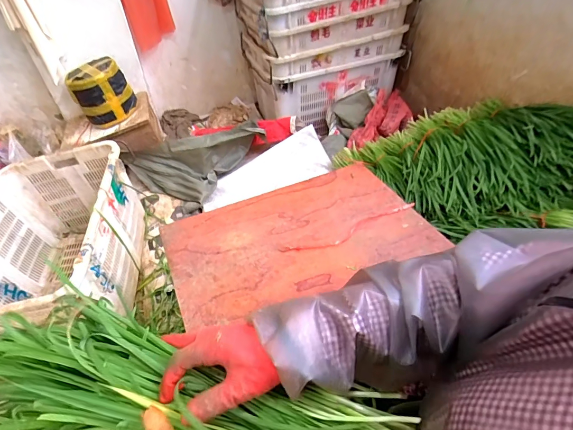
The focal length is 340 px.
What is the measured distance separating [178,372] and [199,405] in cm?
4.1

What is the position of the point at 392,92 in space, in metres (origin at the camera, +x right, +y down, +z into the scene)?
(0.501, -0.587, 1.692)

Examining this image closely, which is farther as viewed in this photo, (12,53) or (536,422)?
(12,53)

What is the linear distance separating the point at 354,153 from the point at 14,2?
4.700 feet

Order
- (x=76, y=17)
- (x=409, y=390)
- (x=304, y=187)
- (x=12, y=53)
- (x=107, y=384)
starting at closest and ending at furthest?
(x=107, y=384) < (x=409, y=390) < (x=304, y=187) < (x=76, y=17) < (x=12, y=53)

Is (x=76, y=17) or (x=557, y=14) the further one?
(x=76, y=17)

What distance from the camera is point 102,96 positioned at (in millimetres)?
1380

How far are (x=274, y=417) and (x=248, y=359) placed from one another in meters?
0.069

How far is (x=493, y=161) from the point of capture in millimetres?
1109

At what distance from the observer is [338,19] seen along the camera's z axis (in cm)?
143.5

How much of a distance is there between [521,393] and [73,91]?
165.4 centimetres

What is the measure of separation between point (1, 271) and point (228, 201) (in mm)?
844

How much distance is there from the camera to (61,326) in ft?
1.208

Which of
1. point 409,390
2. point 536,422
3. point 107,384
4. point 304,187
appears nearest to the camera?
point 536,422

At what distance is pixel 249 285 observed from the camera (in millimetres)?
719

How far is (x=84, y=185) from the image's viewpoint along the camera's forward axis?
1.319m

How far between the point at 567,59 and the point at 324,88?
84.6 cm

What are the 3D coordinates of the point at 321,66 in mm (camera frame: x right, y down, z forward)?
(148, -656, 1538)

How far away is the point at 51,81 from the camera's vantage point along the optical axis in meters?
1.485

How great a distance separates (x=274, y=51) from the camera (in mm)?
1441

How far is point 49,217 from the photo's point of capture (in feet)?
4.569

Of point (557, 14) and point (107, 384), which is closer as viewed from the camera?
point (107, 384)

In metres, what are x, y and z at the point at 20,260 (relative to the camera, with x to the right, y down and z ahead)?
(-0.974, 0.165, 1.183)
